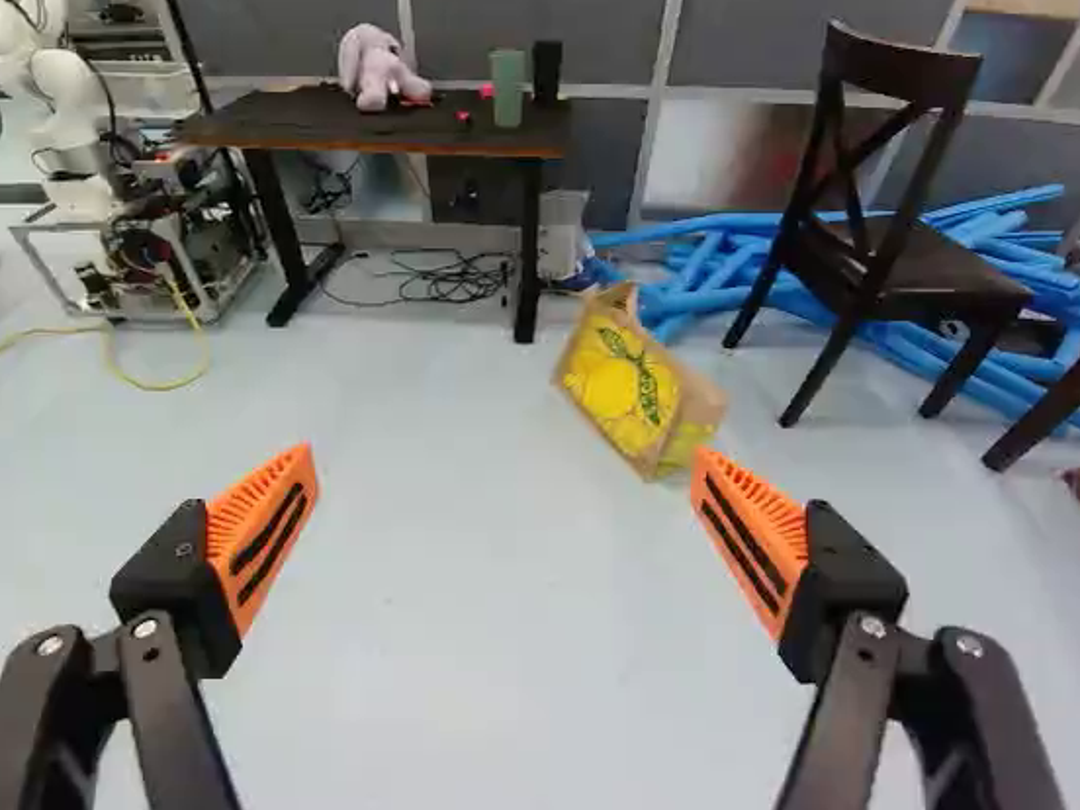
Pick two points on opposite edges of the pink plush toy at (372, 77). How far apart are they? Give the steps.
Physical size ~ 20.1 cm
Opposite edges: (348, 95), (402, 56)
Size in the image = sqrt((402 - 348)**2 + (95 - 56)**2) = 67 px
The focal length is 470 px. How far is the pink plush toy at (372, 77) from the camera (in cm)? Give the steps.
Distance = focal length * physical size / size in the image = 470 * 20.1 / 67 = 141.0 cm
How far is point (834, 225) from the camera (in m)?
1.243
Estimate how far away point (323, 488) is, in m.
1.145
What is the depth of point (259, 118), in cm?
131.3
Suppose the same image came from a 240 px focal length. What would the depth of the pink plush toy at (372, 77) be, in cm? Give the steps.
Distance = focal length * physical size / size in the image = 240 * 20.1 / 67 = 72.0 cm
